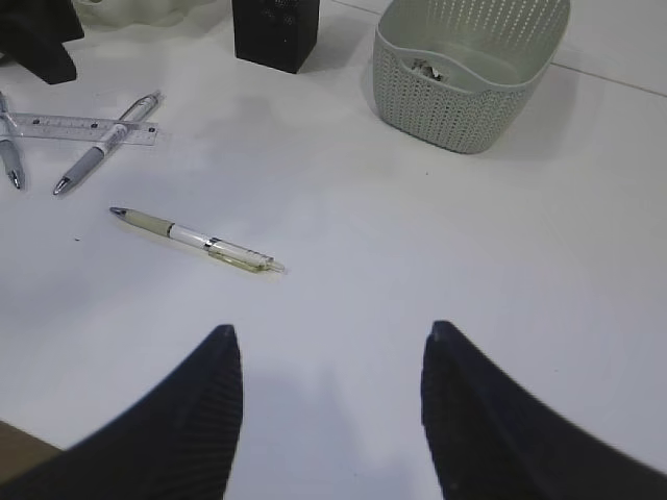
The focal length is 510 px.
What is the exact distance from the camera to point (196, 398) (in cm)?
8.4

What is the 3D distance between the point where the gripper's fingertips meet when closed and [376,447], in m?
0.234

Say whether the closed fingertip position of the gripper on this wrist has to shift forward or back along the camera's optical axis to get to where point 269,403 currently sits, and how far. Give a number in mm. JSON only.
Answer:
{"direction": "forward", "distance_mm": 215}

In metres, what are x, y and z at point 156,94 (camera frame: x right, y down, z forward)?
(-0.176, -0.134, 0.508)

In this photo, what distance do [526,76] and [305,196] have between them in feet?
0.947

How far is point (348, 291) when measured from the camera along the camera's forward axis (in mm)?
393

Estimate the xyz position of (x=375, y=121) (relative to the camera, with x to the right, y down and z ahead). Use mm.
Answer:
(41, -110, 519)

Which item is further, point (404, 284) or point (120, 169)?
point (120, 169)

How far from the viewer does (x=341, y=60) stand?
1.897 feet

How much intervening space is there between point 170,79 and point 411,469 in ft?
1.410

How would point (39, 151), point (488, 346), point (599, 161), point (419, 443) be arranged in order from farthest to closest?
point (599, 161) > point (39, 151) > point (488, 346) > point (419, 443)

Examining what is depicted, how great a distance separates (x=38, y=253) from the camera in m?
0.390

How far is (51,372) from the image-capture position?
0.337 meters

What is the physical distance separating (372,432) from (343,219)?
176mm

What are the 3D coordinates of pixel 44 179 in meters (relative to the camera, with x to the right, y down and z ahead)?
(-0.245, -0.043, 0.435)

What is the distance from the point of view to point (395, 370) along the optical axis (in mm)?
357

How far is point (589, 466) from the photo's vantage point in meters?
0.066

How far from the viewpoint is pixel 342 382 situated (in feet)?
1.143

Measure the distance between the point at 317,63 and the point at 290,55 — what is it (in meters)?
0.041

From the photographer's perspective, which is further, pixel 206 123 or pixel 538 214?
pixel 206 123

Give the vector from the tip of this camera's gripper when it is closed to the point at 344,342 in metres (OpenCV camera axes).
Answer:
(0.008, 0.055, 0.245)

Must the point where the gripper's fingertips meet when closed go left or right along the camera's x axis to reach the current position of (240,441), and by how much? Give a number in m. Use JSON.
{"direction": "left", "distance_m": 0.058}

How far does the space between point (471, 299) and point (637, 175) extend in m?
0.241

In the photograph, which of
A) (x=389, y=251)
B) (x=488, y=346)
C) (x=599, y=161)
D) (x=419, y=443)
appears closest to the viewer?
(x=419, y=443)

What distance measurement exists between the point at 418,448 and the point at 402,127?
0.300 metres

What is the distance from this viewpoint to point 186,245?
1.331 feet

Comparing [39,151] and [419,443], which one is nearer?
[419,443]
